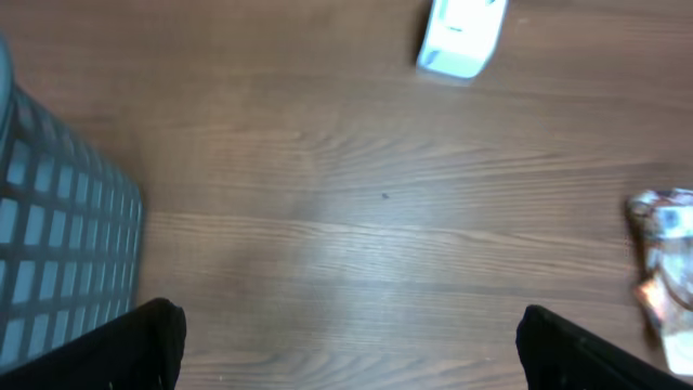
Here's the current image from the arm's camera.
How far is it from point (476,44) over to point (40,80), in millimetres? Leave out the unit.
572
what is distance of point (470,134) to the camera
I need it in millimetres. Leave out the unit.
498
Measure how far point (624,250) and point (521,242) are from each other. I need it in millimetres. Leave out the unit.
152
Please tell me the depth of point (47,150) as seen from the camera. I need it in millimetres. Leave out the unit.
239
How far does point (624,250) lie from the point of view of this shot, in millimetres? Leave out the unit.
485
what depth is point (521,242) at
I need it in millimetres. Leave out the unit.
473
